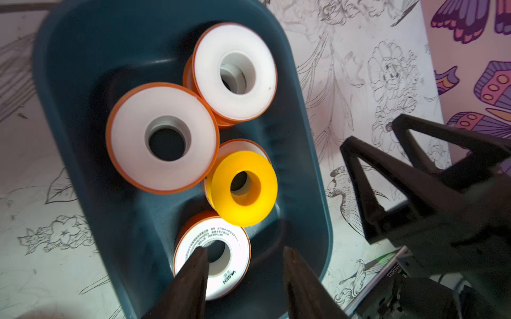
The approach-axis offset between the TCP and the roll near (158,105) is 2.3 inches.
In the wrist camera view, aligning the jaws with the roll near (158,105) takes a move of 2.3 inches left and 2.5 inches up.
